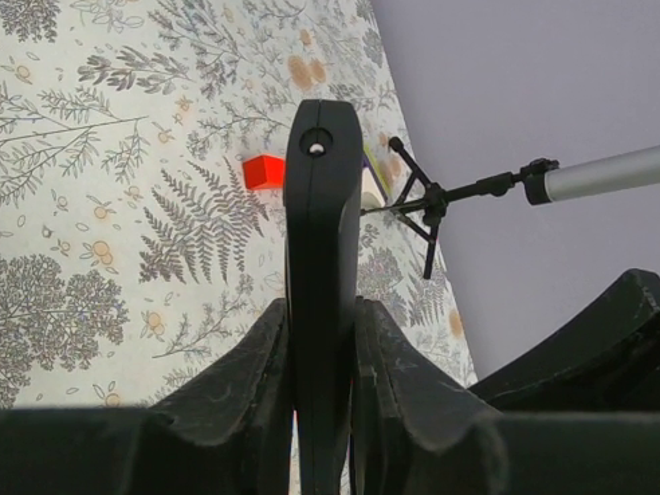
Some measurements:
How far into the scene is the point at (158, 205), counting from the camera? Use centimeters. Number only. Answer: 41.9
If you measured from the camera, would the point at (417, 32) or the point at (323, 217) be closer? Answer: point at (323, 217)
In terms of distance to the camera, which is greater: the point at (38, 201) or the point at (173, 66)? Answer: point at (173, 66)
